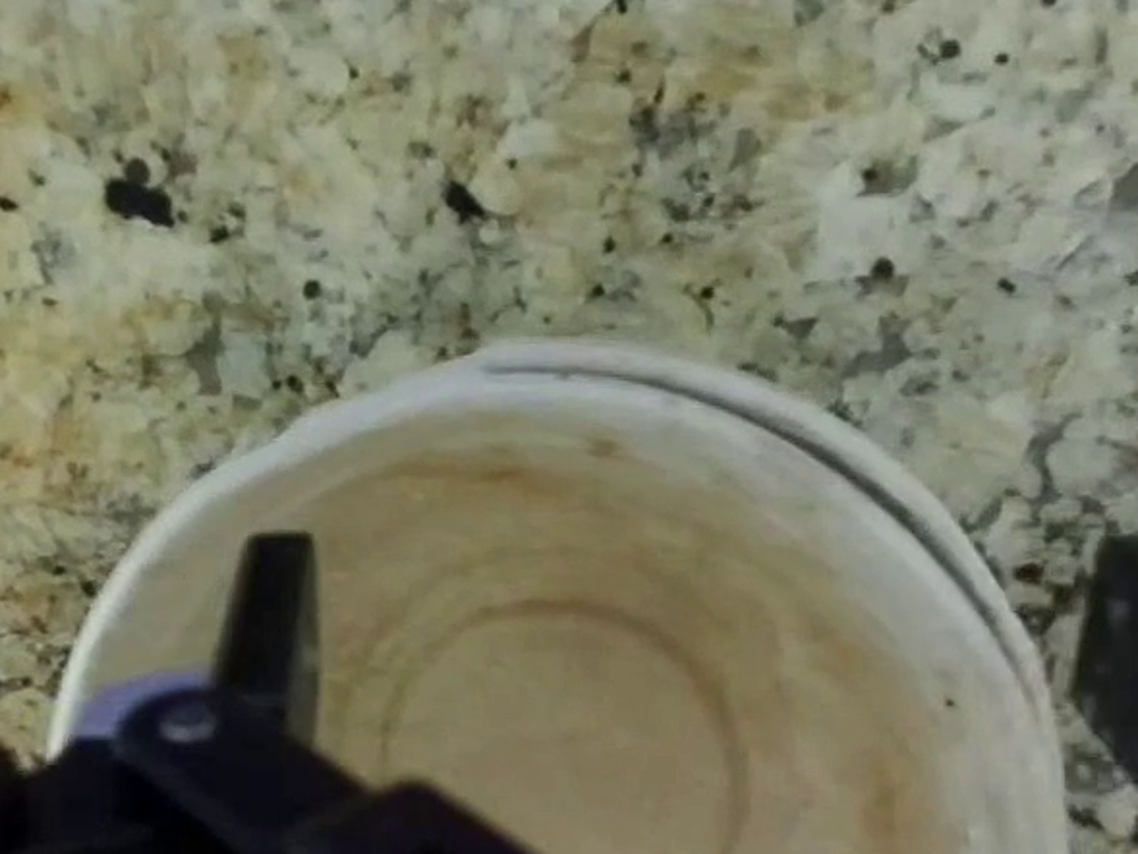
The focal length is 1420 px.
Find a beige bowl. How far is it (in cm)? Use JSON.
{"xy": [659, 648], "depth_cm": 33.5}
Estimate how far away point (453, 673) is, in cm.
34.5
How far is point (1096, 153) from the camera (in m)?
0.311
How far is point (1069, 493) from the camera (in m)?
0.332
